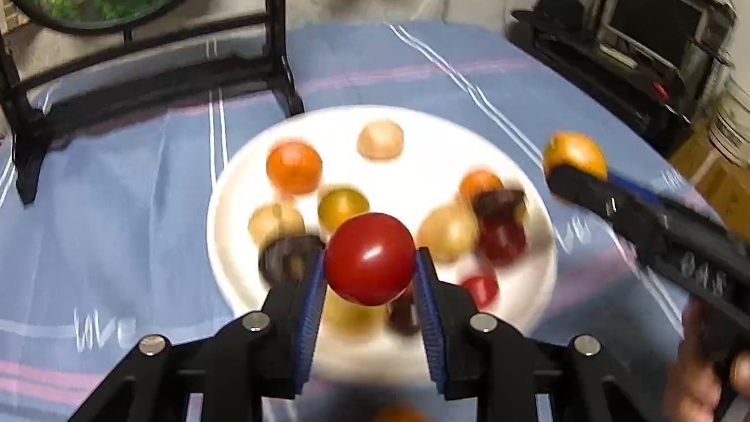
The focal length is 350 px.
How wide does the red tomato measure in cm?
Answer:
3.1 cm
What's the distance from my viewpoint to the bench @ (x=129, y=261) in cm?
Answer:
21.2 cm
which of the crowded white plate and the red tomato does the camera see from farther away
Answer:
The crowded white plate
